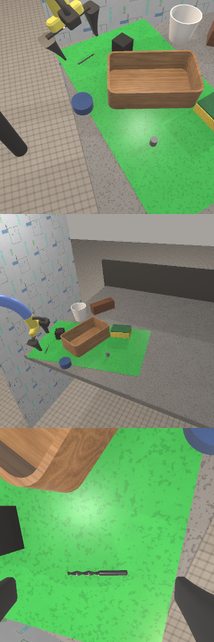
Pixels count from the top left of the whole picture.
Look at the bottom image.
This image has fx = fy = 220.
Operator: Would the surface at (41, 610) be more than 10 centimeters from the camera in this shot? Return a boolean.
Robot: true
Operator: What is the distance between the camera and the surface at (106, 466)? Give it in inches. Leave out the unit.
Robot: 7.7
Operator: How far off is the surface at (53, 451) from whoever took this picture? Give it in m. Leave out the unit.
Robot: 0.134
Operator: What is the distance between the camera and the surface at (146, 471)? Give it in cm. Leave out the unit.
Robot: 18.7
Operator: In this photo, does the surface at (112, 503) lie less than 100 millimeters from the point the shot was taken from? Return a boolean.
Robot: false
